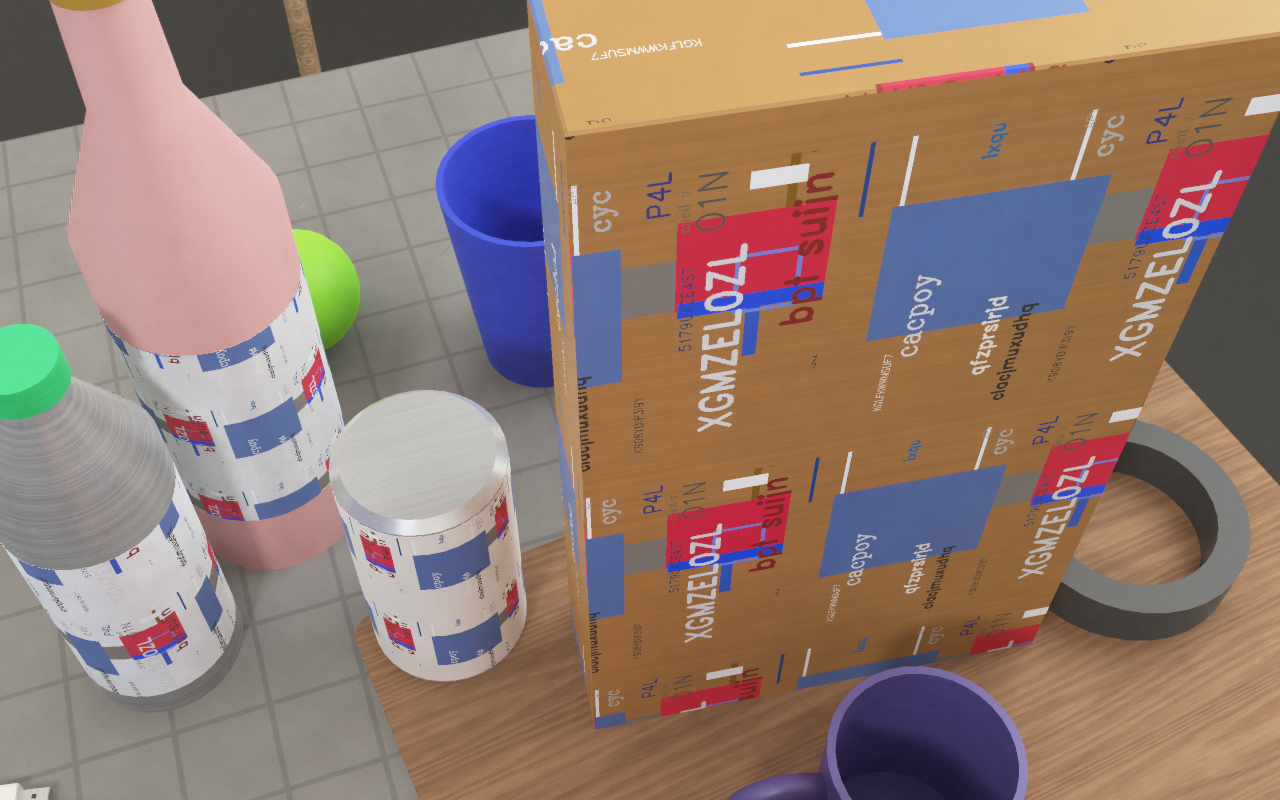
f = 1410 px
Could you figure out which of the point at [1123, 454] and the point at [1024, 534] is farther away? the point at [1123, 454]
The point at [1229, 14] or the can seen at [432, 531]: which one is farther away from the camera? the can seen at [432, 531]
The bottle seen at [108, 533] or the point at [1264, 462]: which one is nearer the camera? the bottle seen at [108, 533]
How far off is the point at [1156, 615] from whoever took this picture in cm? roughly 59.2cm
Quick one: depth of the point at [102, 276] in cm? roughly 48.8cm
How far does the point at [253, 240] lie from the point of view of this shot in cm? roughly 49.5cm
